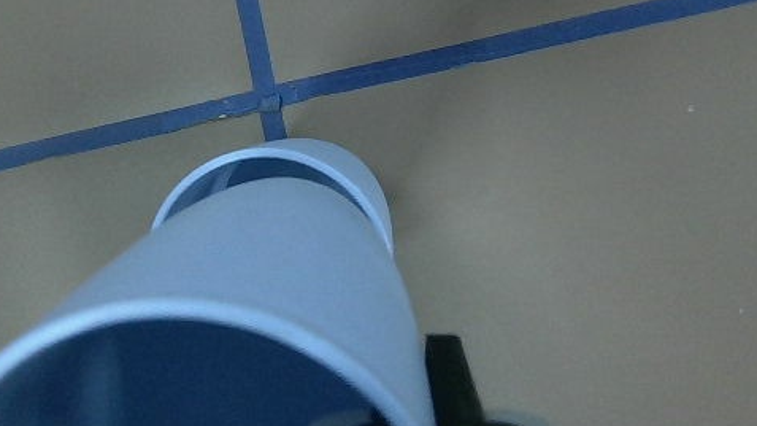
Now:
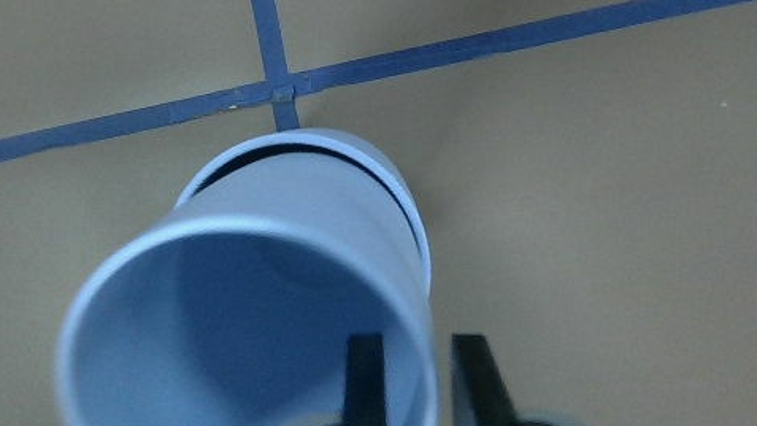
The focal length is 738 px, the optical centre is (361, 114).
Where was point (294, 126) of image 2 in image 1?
[281, 135]
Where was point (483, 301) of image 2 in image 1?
[463, 300]
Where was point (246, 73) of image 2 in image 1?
[234, 84]
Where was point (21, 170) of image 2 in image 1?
[20, 179]
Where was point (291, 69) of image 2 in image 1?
[277, 79]
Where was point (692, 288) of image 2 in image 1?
[663, 287]
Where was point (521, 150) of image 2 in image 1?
[497, 155]
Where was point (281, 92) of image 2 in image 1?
[268, 102]
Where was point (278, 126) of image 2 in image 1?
[266, 134]
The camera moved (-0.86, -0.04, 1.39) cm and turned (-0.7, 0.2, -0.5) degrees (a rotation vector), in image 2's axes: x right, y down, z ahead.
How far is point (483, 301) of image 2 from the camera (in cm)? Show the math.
Same point in image 1: (463, 300)
Lens distortion: small
Without the rotation = (463, 300) rotated by (0.7, -0.2, 0.5) degrees = (458, 291)
Parallax in x = 458 - 483 = -25 px
Pixels from centre = 458 - 361 = 97 px
Depth = (focal length × move right - pixels from centre × move ahead) / parallax = (738 × (-0.86) - 97 × 1.39) / (-25) = (-634.68 - 134.83) / (-25) = -769.51 / (-25) = 30.8 cm
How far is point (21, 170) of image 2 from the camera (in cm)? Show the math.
Same point in image 1: (20, 179)
Lens distortion: small
Without the rotation = (20, 179) rotated by (0.7, -0.2, 0.5) degrees = (17, 167)
Parallax in x = 17 - 21 = -4 px, too small to triangulate
Depth ≈ 32.7 cm
